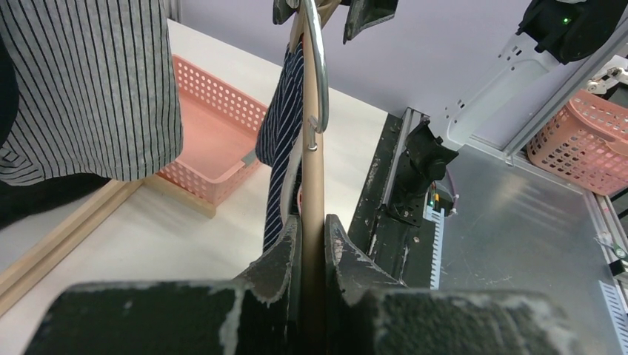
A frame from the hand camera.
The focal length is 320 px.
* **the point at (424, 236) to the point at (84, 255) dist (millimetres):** 543
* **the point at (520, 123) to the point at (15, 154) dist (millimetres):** 955
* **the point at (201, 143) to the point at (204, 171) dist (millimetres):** 71
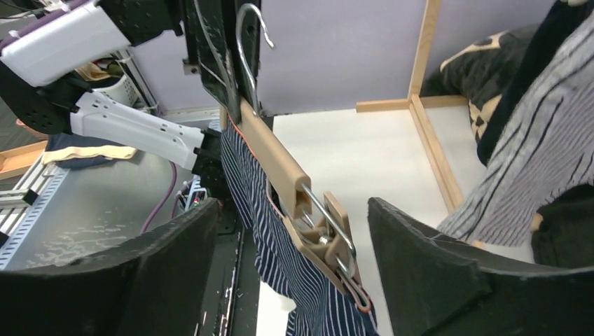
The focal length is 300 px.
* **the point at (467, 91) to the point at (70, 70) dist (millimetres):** 720
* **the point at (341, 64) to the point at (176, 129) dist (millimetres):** 444
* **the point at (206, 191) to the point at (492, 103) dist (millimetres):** 598
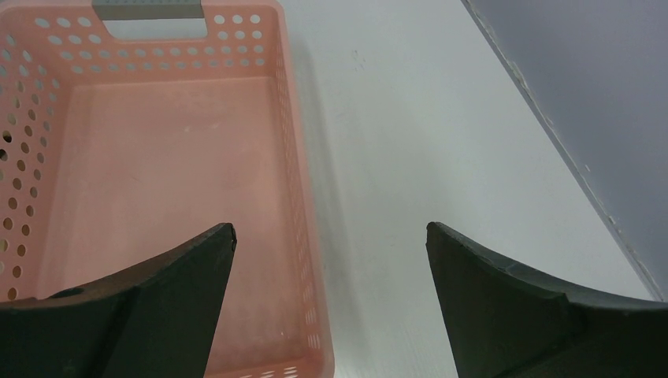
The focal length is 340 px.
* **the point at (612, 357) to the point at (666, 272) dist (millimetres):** 415
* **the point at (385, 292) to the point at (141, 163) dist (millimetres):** 236
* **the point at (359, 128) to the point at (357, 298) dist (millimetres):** 162
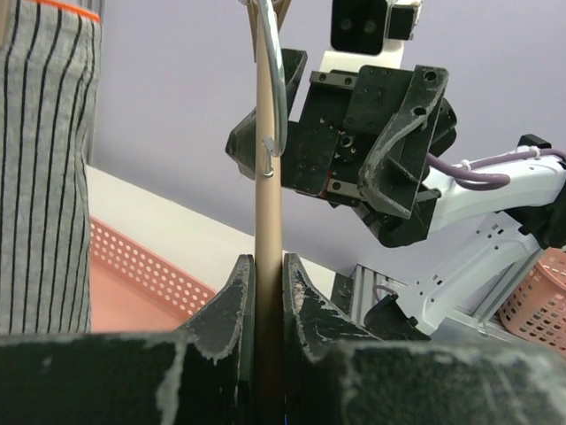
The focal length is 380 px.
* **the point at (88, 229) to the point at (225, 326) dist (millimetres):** 151
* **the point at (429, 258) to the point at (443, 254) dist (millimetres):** 32
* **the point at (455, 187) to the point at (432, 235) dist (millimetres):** 461
